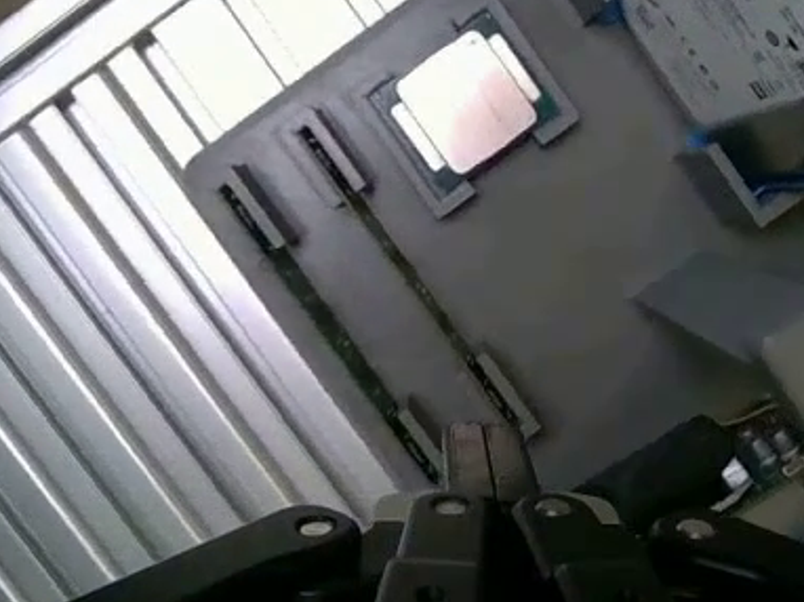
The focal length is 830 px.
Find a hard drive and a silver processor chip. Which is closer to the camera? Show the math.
Hard drive: pixel (792, 38), depth ≈ 21.2 cm
Silver processor chip: pixel (466, 102), depth ≈ 30.4 cm
Depths: 21.2 < 30.4
Closer: hard drive
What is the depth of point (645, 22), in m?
0.287
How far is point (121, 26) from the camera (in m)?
0.324
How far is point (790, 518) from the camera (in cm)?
33.6
